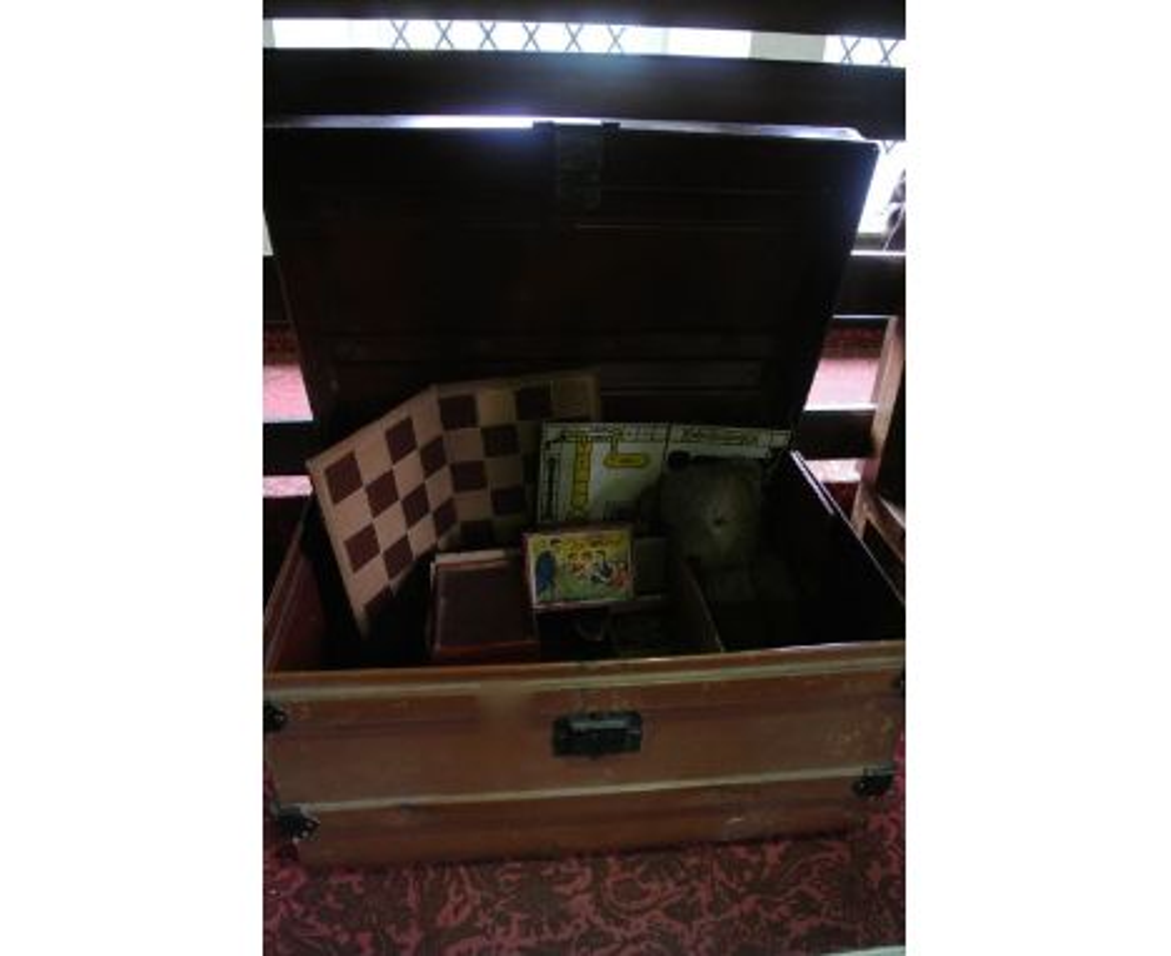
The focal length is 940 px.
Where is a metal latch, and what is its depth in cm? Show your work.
Location: (599, 734)
Edges: (554, 737), (641, 729)
Size in pixels = √((641 − 554)² + (737 − 729)²) = 87 px
True size ≈ 10.4 cm
Depth = focal length × true size ÷ size in pixels = 940 × 10.4 ÷ 87 = 112.4 cm
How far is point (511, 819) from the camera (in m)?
1.224
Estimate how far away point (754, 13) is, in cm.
116.0
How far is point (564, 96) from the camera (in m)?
1.216
